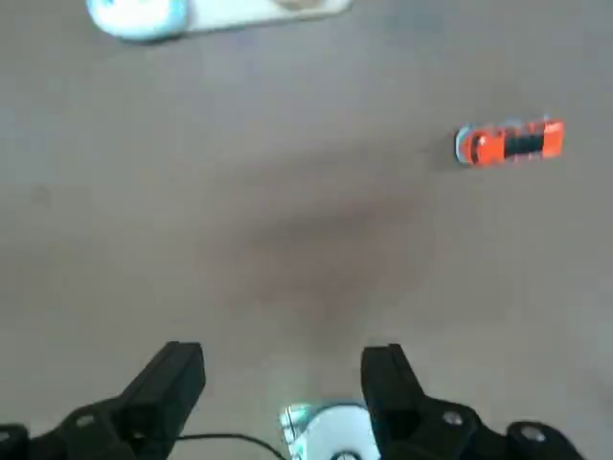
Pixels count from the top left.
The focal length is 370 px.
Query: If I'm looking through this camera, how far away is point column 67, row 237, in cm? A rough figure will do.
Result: I'd estimate 54 centimeters.
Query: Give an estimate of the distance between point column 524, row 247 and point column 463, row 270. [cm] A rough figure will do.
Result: 10 centimeters or so.
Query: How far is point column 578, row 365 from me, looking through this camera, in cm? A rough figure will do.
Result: 66 centimeters or so.
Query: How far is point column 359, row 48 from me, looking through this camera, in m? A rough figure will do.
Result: Estimated at 0.47 meters.
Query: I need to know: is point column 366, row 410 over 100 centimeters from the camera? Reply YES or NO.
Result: NO
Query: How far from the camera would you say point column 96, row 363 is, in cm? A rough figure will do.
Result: Looks like 63 centimeters.
